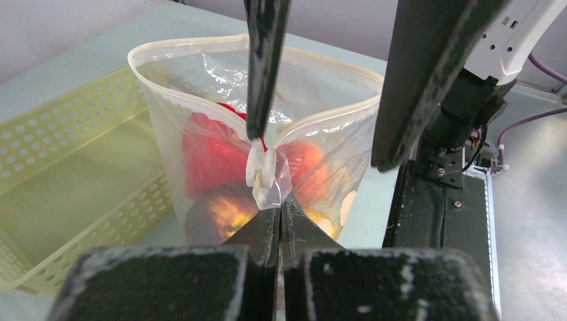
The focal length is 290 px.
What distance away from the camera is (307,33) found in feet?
2.569

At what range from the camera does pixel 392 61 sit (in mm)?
89

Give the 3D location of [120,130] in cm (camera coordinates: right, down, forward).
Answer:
(-26.4, -4.8, 45.8)

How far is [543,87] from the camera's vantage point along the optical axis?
648 millimetres

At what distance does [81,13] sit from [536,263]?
3.017ft

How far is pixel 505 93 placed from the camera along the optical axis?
1.261 ft

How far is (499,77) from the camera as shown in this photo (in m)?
0.354

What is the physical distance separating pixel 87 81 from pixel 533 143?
0.840 meters

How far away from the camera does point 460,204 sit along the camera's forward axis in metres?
0.416

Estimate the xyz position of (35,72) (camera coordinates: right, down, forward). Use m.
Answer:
(-0.474, -0.168, 0.540)

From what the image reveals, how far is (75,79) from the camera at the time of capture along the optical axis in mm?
539

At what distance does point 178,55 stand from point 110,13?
2.004ft

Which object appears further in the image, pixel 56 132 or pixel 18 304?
pixel 56 132

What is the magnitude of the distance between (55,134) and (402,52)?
18.69 inches

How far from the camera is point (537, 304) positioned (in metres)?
0.338

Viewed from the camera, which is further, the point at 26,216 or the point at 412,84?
the point at 26,216

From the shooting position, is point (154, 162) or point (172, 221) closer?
point (172, 221)
